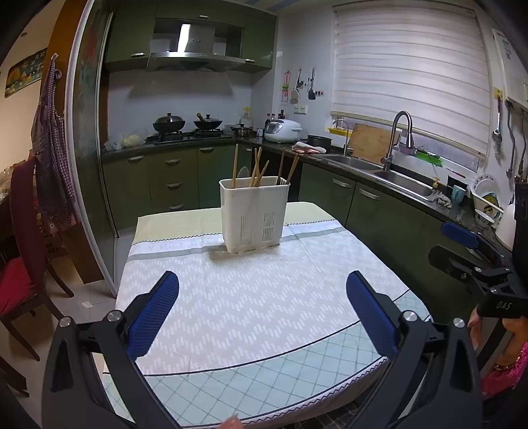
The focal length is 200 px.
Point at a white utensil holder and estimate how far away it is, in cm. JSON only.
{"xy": [253, 212], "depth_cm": 42.0}
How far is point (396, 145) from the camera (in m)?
1.17
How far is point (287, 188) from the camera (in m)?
0.42
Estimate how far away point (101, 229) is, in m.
1.08
